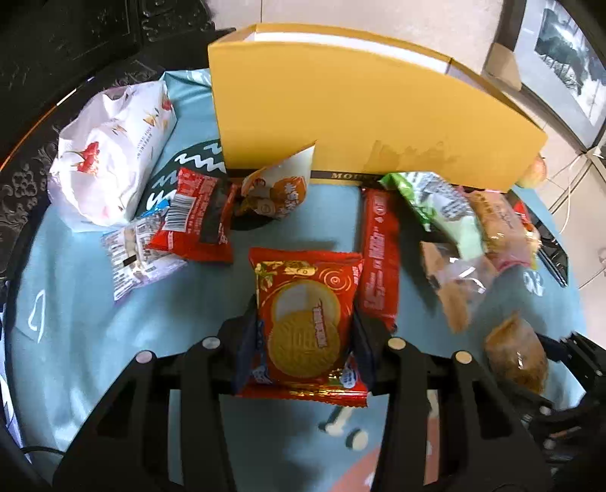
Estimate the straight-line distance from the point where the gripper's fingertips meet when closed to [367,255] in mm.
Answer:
53

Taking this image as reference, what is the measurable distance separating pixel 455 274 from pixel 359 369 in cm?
8.5

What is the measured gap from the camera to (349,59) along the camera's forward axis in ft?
0.338

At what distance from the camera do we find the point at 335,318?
9.7 centimetres

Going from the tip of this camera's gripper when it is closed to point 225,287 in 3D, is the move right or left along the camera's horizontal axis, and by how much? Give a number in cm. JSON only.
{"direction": "left", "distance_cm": 5.0}

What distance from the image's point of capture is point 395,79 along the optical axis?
0.111 meters

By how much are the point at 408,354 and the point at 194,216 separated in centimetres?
14.5

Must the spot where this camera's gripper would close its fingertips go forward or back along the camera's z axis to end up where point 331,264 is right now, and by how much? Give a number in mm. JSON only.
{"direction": "back", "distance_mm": 22}

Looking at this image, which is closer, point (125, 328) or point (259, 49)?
point (259, 49)

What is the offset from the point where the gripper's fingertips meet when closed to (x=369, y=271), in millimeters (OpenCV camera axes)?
(43, -16, 12)

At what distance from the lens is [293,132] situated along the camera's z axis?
0.491 ft

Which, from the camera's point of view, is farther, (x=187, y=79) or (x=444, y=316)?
(x=187, y=79)

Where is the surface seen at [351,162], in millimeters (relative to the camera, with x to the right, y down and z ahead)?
(39, -62, 174)

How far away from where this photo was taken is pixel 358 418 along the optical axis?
10.5 cm

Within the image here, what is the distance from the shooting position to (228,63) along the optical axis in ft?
0.336

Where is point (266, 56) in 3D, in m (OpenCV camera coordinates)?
(-0.020, -0.105, 0.101)

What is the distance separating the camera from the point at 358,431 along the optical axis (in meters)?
0.100

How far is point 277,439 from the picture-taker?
0.096m

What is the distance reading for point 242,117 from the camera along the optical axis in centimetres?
13.7

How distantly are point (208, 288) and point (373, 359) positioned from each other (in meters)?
0.113

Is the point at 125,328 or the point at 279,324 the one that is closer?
the point at 279,324

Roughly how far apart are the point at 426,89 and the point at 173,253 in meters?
0.203

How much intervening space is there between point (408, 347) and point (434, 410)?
0.092 meters

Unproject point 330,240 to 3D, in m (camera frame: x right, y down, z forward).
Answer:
(0.021, 0.000, 0.170)

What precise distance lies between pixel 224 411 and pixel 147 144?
0.749 ft

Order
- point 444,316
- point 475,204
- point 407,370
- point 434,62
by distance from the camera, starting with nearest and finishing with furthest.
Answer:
point 407,370, point 444,316, point 475,204, point 434,62

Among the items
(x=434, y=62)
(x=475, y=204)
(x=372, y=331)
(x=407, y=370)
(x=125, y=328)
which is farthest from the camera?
(x=434, y=62)
